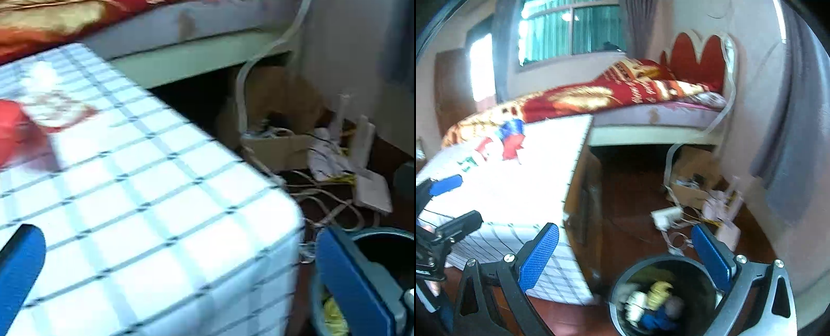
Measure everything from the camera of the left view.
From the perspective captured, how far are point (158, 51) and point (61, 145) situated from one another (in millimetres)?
560

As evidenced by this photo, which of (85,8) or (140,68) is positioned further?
(140,68)

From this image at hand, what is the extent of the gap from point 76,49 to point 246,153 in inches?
20.42

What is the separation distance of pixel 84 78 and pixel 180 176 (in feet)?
0.831

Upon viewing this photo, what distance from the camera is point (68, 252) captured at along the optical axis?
193 mm

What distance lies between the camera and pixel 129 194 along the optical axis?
235mm

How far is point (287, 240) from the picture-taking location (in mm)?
219

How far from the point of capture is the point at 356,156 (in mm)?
891

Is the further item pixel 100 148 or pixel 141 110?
pixel 141 110

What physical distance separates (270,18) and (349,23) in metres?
0.246

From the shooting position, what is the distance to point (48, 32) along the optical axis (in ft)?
1.756

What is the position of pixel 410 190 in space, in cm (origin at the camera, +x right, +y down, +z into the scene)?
(10.3, 1.4, 14.4)

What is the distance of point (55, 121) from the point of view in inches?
10.20

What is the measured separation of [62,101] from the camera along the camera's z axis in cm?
28.7

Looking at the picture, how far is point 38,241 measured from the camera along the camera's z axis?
10.7 centimetres

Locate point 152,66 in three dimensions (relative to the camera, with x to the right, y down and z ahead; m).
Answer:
(-0.129, -0.242, 0.752)

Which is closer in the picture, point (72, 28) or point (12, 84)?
point (12, 84)

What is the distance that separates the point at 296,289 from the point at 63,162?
1.784 ft

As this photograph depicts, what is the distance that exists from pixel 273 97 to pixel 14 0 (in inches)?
32.51

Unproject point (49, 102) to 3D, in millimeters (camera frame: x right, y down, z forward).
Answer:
(-152, -62, 289)

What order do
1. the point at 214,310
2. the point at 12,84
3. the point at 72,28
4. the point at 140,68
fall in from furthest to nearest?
the point at 140,68, the point at 72,28, the point at 12,84, the point at 214,310

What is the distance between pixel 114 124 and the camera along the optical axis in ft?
1.030

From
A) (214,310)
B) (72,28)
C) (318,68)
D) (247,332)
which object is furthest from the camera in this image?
(318,68)
